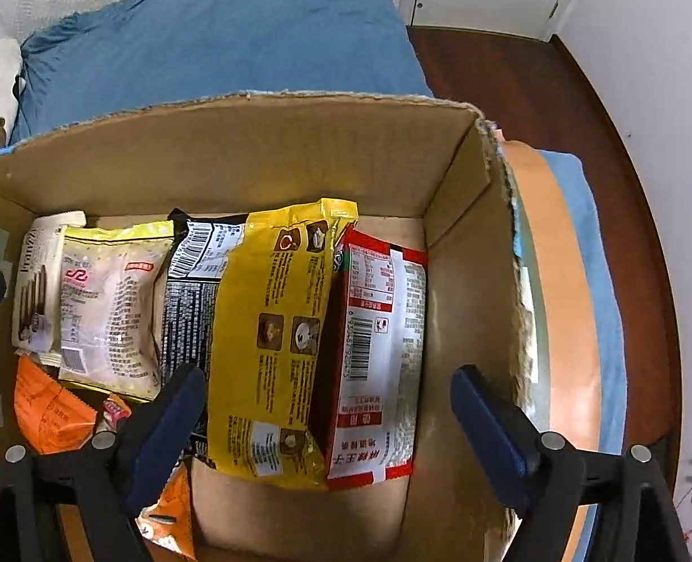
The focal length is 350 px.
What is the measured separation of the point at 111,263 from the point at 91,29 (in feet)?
4.878

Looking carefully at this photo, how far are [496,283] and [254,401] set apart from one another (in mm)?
131

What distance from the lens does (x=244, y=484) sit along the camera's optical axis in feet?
0.642

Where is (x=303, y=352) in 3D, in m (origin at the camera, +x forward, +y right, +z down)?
(0.171, -0.021, 0.036)

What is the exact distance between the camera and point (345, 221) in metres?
0.193

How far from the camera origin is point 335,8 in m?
0.855

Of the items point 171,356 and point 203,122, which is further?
point 171,356

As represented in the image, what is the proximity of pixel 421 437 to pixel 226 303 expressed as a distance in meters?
0.140

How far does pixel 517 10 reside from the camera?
1248mm

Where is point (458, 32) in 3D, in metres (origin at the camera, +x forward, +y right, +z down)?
(1.405, 0.612, -1.295)

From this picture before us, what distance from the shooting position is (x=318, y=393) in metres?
0.173

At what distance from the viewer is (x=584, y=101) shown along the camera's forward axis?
133.3 centimetres

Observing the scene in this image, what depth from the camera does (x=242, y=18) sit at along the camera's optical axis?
2.744ft

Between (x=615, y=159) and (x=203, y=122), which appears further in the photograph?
(x=615, y=159)

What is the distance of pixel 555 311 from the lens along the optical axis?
209mm

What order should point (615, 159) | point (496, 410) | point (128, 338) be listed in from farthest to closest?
point (615, 159) > point (128, 338) > point (496, 410)

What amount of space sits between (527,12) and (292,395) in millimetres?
2105

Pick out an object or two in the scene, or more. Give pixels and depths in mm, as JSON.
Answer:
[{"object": "yellow bag", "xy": [267, 335], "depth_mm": 175}, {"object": "red-and-white snack packet", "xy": [379, 353], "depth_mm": 189}]
